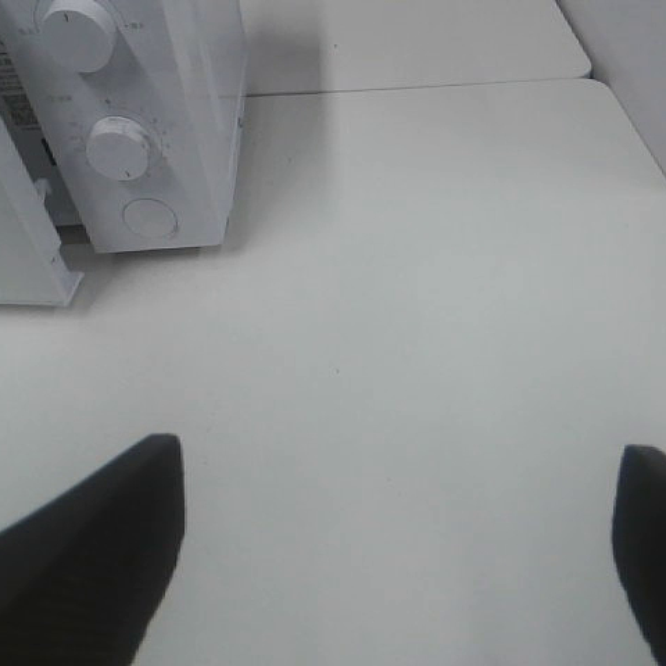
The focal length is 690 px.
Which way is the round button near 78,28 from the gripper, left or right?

left

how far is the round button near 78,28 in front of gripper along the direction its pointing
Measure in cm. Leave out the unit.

30.6

